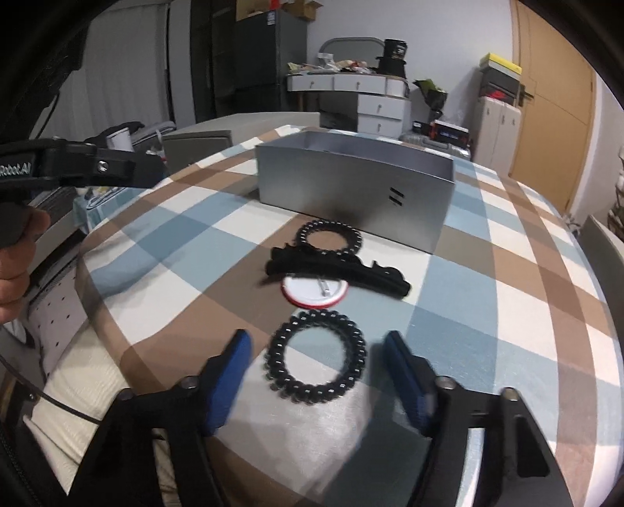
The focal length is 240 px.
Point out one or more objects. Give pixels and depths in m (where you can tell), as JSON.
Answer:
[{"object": "black spiral bracelet", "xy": [328, 236]}, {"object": "white round badge", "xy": [314, 293], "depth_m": 0.149}, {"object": "grey open box", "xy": [353, 193], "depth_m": 0.187}, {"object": "black hair clip", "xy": [337, 271], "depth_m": 0.148}]

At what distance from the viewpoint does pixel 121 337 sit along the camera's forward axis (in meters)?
0.12

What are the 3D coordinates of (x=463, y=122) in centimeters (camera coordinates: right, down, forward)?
(119.9, -123.3, 144.4)

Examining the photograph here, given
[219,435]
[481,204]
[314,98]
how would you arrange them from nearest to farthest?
[219,435] < [481,204] < [314,98]

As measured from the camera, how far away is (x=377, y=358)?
0.12m

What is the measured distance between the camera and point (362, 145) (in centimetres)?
24.4

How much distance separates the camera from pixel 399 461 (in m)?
0.08

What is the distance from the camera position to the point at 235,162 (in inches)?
14.73

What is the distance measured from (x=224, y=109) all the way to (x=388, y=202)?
2636 millimetres

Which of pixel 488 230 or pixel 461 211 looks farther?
pixel 461 211

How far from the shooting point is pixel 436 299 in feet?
0.48

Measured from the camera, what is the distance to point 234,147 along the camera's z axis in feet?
1.43

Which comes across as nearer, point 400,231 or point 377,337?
point 377,337

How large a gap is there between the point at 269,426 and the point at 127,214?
12.86 inches

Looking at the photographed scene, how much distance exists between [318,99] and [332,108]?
17.7 cm

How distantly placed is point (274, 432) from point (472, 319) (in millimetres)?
136

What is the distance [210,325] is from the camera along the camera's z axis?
131 millimetres

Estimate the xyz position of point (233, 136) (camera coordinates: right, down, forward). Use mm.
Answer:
(-186, -294, 440)
